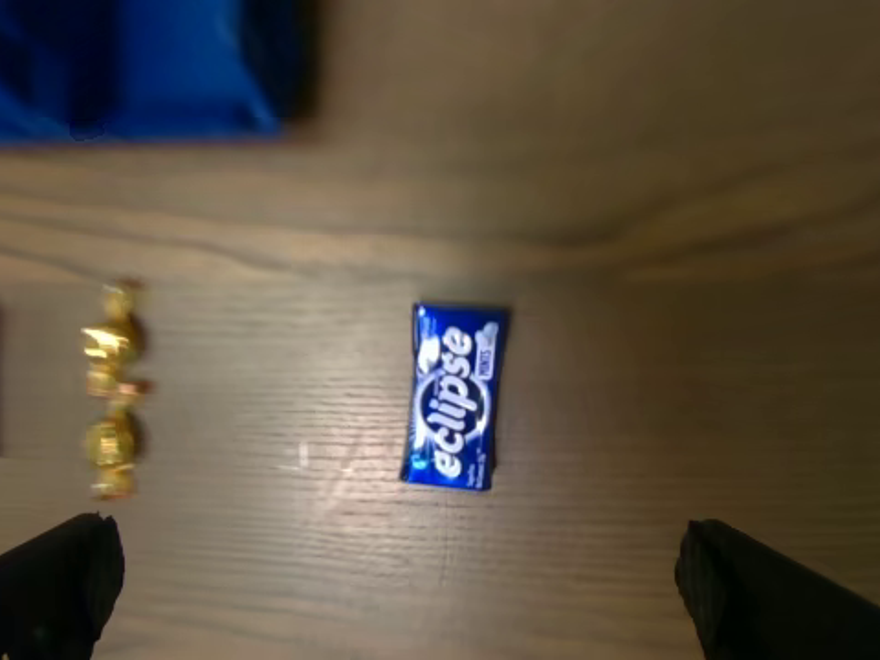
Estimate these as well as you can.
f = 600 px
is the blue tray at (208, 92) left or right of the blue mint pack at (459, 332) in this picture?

left

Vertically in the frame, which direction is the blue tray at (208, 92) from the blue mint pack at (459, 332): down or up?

up

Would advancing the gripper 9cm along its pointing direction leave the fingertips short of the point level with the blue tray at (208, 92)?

Yep

